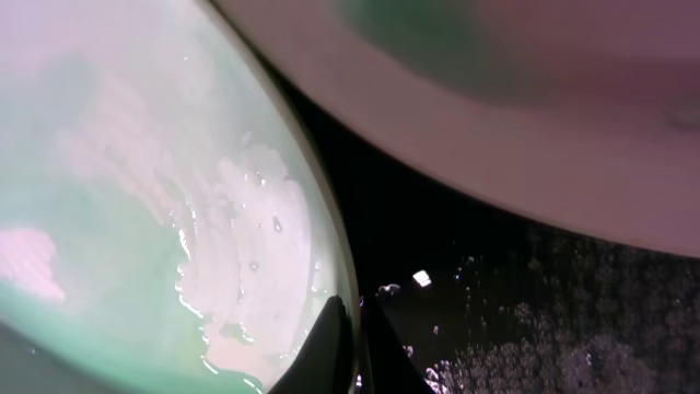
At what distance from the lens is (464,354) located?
104mm

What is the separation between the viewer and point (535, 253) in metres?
0.087

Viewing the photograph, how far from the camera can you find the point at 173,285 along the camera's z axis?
0.113 metres

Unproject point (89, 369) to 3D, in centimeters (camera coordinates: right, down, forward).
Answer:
(-10.4, 7.0, 14.2)

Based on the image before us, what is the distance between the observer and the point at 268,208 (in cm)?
9.2

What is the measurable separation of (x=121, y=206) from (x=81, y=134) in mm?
22

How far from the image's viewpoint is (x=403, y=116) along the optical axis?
78 millimetres

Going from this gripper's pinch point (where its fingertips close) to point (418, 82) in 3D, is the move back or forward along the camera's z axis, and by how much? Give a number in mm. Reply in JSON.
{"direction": "back", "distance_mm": 21}

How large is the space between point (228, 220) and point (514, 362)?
9.0 centimetres

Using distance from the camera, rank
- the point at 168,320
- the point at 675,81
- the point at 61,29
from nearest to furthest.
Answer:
the point at 675,81 < the point at 61,29 < the point at 168,320

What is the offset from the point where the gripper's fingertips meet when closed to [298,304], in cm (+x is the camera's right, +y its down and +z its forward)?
(-1.4, -0.3, 0.9)

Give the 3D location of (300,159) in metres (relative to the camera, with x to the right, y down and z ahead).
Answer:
(-0.011, -0.009, 0.084)

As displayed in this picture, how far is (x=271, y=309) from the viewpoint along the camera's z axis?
0.107 meters

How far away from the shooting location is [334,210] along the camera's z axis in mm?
89

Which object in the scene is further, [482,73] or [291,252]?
[291,252]

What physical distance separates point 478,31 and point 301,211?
0.184ft

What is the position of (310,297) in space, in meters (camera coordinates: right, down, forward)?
(-0.011, 0.029, 0.102)

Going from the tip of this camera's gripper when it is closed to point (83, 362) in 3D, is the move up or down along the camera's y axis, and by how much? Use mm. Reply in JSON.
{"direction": "down", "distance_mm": 33}

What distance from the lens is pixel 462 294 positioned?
3.79 inches

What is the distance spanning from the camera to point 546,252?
0.086 meters

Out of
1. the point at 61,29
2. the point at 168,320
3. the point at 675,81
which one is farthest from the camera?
the point at 168,320

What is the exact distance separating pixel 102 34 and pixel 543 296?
0.126 m

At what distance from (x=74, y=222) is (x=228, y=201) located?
5.7 centimetres

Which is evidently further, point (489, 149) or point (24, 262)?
point (24, 262)

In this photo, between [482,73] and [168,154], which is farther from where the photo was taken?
[168,154]

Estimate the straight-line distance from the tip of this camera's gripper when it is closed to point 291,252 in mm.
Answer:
25

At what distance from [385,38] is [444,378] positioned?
0.099 meters
